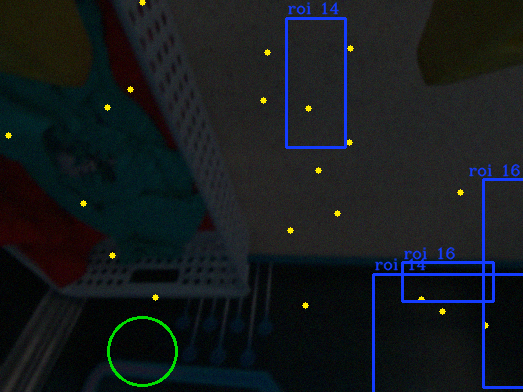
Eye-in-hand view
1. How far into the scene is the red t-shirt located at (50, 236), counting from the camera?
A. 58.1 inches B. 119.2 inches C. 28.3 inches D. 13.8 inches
D. 13.8 inches
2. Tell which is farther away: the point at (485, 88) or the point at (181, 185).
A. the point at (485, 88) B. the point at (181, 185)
B. the point at (181, 185)
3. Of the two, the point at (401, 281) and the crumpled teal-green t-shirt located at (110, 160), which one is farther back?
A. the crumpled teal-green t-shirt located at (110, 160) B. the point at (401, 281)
B. the point at (401, 281)
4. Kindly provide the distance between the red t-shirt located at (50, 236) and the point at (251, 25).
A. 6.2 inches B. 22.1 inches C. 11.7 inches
C. 11.7 inches
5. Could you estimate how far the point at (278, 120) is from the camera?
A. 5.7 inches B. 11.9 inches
B. 11.9 inches
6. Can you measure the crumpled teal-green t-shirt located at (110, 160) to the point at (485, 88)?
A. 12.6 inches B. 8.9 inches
A. 12.6 inches
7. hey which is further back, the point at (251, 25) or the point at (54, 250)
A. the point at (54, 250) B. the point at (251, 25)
A. the point at (54, 250)
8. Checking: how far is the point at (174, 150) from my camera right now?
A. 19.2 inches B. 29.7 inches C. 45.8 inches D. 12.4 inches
D. 12.4 inches
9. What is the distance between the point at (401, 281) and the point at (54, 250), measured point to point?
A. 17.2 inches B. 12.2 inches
A. 17.2 inches
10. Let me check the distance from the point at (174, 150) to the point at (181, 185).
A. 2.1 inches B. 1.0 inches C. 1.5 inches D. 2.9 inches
C. 1.5 inches
